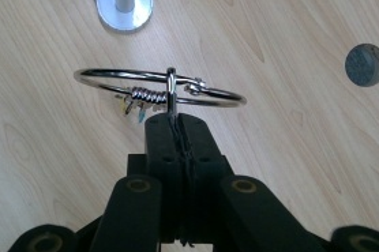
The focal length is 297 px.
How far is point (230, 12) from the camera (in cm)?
32.5
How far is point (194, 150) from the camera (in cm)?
8.7
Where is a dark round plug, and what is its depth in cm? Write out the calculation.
Pixel: (366, 63)
Edges: (366, 44), (366, 86)
Span in pixels = 86 - 44 = 42 px
Physical span: about 4.9 cm
Depth = focal length * physical span / span in pixels = 297 * 4.9 / 42 = 34.7 cm
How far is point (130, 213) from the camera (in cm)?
6.3
